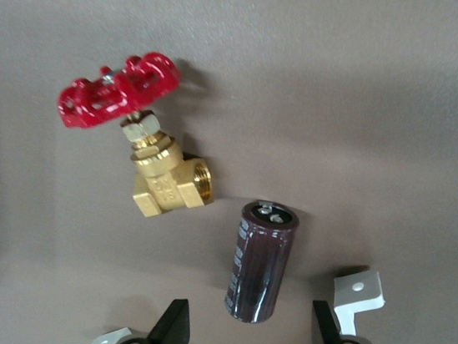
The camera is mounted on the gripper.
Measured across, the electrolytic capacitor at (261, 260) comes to 2.7 centimetres.
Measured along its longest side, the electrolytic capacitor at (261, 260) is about 6.7 centimetres.
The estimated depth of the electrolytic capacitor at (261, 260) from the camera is 16.0 centimetres.
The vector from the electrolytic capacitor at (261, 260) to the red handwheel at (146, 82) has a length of 9.4 centimetres.
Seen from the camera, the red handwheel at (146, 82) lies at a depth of 12.6 centimetres.
